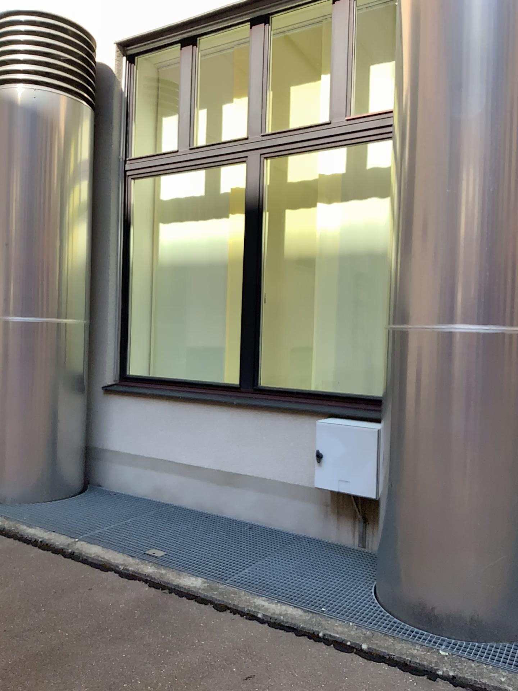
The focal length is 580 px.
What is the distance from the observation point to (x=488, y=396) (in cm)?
241

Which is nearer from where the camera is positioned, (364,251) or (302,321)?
(364,251)

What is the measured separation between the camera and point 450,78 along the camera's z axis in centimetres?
245

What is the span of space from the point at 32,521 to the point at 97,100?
10.6 feet

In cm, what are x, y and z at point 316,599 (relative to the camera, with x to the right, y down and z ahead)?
(26, 122, 275)

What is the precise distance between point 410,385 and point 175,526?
1945 mm

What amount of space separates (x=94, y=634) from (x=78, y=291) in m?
2.61

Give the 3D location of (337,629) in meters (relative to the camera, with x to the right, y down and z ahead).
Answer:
(0.33, 1.23, 2.50)

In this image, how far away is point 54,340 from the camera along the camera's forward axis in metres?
4.26

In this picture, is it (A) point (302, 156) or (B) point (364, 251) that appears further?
(A) point (302, 156)

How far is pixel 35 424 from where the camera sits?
4.21 metres

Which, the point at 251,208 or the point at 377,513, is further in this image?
the point at 251,208

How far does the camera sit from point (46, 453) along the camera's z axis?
427 centimetres

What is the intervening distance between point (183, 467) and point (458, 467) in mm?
2375

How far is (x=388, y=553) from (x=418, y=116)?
1.97 m

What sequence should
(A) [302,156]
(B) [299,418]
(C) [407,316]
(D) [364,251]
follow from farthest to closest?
(A) [302,156] → (D) [364,251] → (B) [299,418] → (C) [407,316]

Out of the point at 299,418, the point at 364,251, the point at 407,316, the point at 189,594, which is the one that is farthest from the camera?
the point at 364,251

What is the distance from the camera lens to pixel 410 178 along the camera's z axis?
2566 millimetres

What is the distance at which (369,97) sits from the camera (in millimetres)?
4160

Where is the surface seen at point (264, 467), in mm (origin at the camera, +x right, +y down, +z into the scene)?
(29, 842, 3939)

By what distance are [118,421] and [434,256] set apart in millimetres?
3043

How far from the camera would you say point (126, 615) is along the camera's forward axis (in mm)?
2629

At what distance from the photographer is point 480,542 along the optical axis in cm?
243
